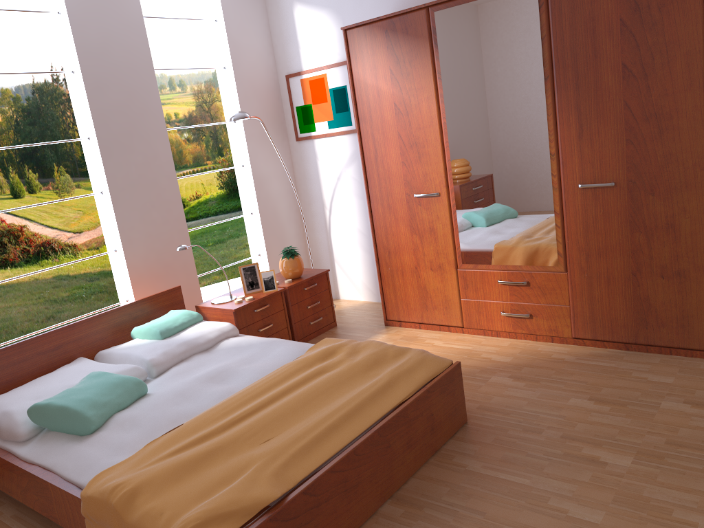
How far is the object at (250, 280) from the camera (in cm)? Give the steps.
Endpoints: (247, 264), (254, 293)
True span ≈ 19.5 cm
Span in the image = √((254 − 247)² + (293 − 264)²) = 30 px
Focal length ≈ 610 px
Distance = focal length × true span / span in the image = 610 × 19.5 / 30 = 396.5 cm
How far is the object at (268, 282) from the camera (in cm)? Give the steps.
Endpoints: (267, 270), (271, 291)
True span ≈ 13.6 cm
Span in the image = √((271 − 267)² + (291 − 270)²) = 21 px
Distance = focal length × true span / span in the image = 610 × 13.6 / 21 = 395.0 cm
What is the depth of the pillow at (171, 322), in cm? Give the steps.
Endpoints: (133, 338), (193, 311)
True span ≈ 38.2 cm
Span in the image = √((193 − 133)² + (338 − 311)²) = 66 px
Distance = focal length × true span / span in the image = 610 × 38.2 / 66 = 353.1 cm
